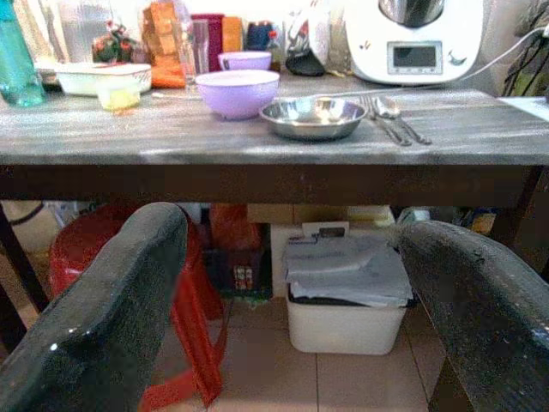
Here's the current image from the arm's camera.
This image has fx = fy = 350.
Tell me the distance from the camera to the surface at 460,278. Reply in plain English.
It's 7.8 cm away.
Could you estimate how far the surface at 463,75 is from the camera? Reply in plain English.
About 76.8 cm from the camera.
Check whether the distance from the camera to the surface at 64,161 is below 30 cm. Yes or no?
No.
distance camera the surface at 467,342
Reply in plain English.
Roughly 7.6 cm from the viewpoint.
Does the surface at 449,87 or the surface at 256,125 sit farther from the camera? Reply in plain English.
the surface at 449,87
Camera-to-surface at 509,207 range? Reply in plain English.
51.8 cm or so.
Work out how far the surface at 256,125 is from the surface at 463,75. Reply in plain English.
My estimate is 51.4 cm.
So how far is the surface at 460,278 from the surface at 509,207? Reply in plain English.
Around 53.5 cm.
